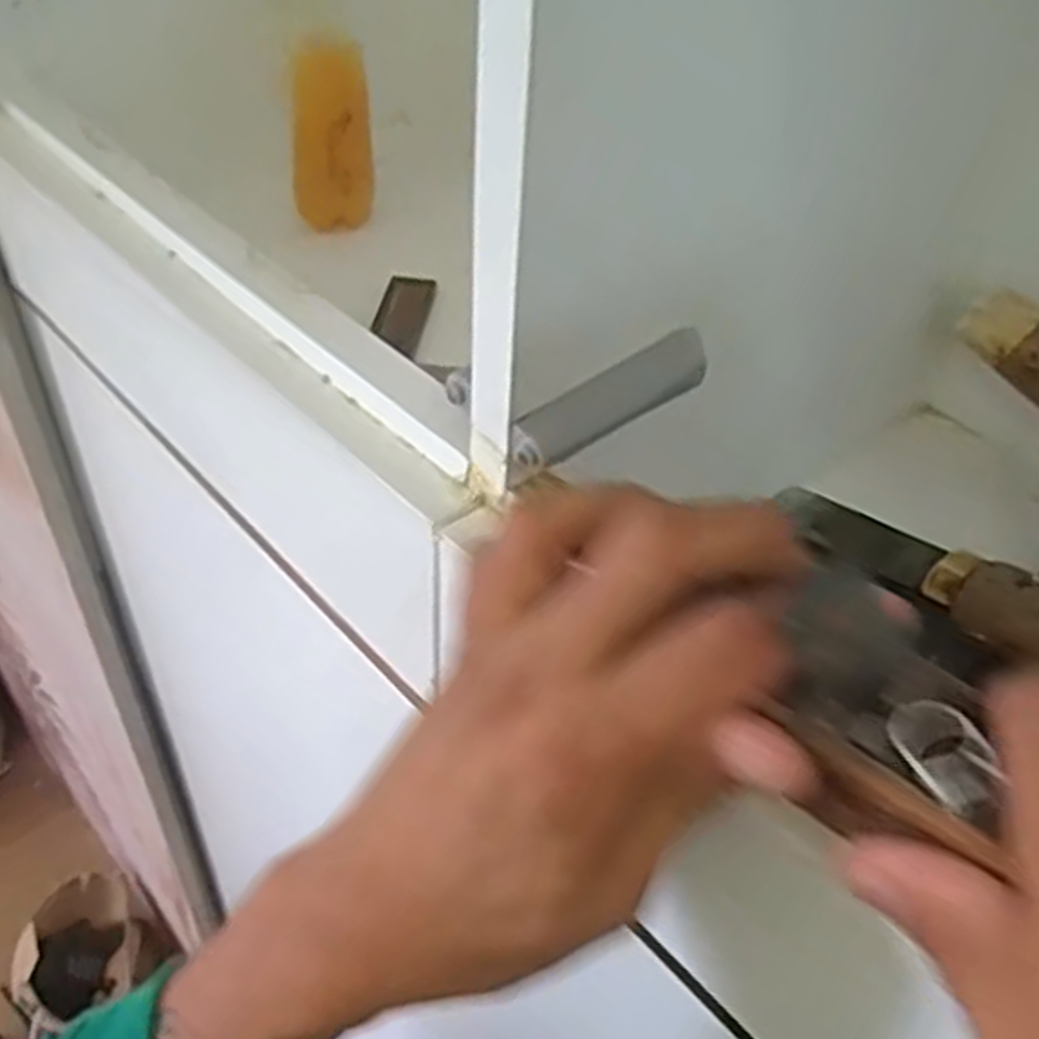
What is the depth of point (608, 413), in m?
0.33
